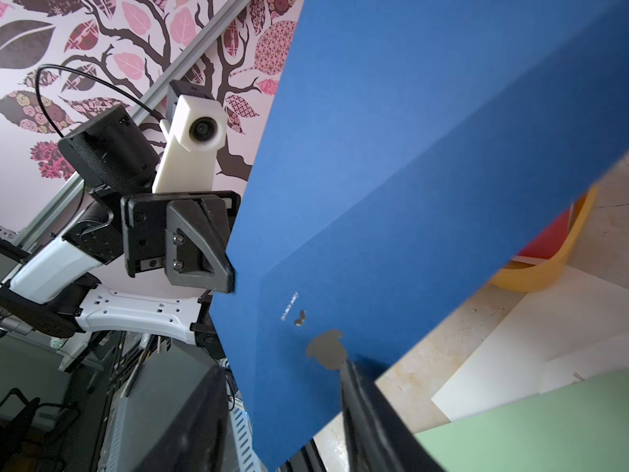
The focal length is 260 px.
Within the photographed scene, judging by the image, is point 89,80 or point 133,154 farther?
point 89,80

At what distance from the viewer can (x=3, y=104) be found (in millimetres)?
442

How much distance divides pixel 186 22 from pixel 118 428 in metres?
0.944

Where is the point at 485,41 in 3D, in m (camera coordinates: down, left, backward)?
(-0.033, -0.031, -0.052)

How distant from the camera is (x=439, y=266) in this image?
0.230 ft

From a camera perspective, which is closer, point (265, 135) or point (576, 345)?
point (265, 135)

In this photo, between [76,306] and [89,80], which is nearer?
[76,306]

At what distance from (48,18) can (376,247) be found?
736mm

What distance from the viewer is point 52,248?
30.2cm

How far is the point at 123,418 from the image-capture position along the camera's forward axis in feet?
2.191

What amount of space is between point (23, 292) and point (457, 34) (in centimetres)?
54.2

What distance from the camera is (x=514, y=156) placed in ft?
0.177

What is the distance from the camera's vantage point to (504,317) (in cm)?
36.1

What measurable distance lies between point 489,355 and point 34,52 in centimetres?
88.1

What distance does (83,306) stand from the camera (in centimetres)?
39.7

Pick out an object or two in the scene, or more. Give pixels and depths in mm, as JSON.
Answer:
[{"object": "storage box", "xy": [541, 273], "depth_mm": 318}]

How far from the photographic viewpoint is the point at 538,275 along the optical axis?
320mm

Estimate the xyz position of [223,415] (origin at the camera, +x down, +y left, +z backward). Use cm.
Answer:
(5.2, 2.9, -8.2)
